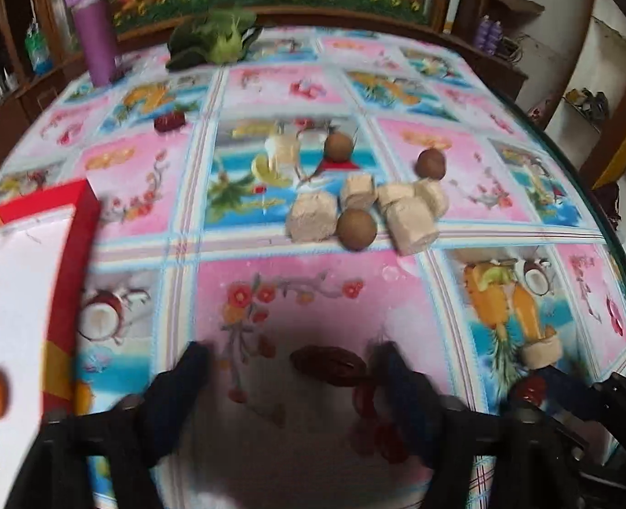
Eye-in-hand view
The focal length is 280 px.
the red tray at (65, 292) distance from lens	10.2 centimeters.
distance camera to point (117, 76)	30.1 centimeters.
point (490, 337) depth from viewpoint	13.3 centimeters.
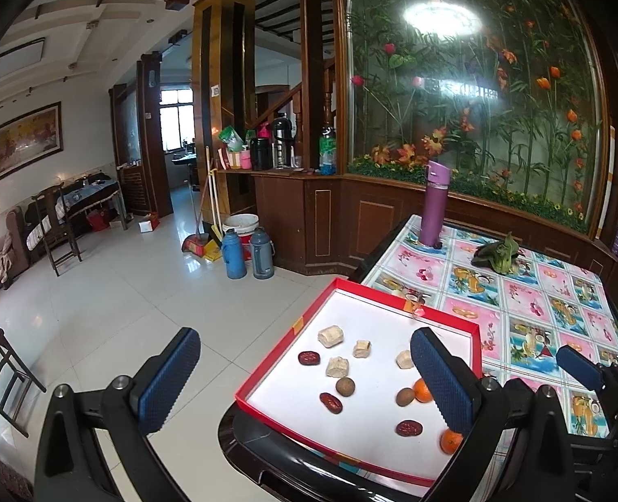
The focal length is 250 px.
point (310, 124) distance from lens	148.2 centimeters.
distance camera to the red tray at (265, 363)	26.6 centimeters.
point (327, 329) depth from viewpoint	31.8 centimeters.
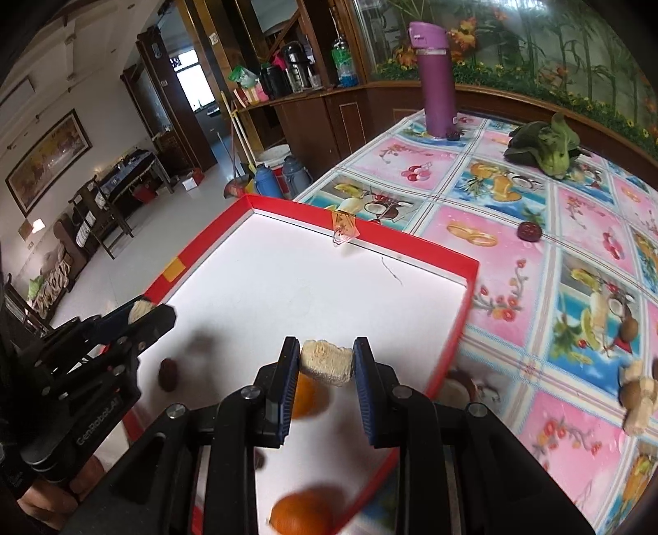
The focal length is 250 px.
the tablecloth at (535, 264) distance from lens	17.1 centimeters.
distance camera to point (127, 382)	8.1 centimeters.
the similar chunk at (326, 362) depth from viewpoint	10.6 centimeters.
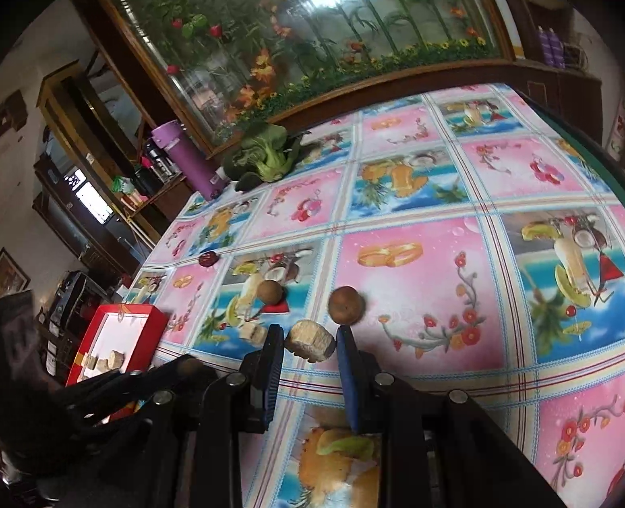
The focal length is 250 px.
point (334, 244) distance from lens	22.8 centimeters.
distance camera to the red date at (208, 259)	30.2 centimeters.
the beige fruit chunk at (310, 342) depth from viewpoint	10.8 centimeters.
